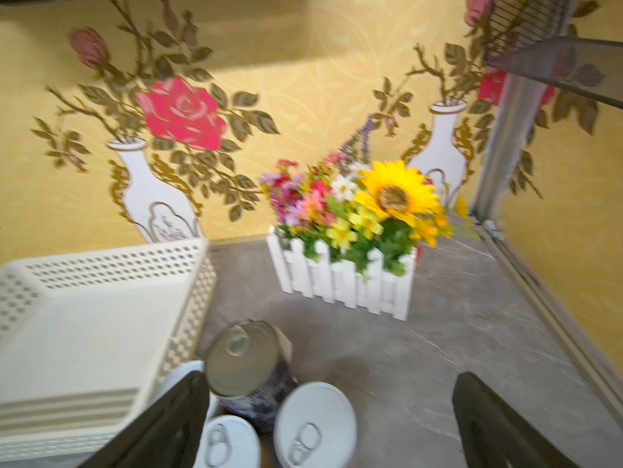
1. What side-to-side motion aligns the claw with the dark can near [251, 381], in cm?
About 6.7 cm to the left.
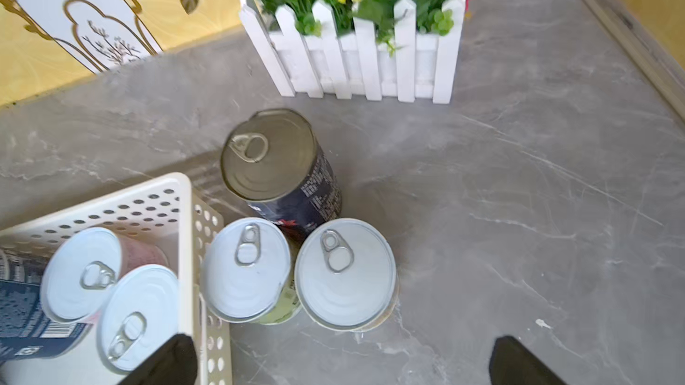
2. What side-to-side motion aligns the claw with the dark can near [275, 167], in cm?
About 4.5 cm to the left.
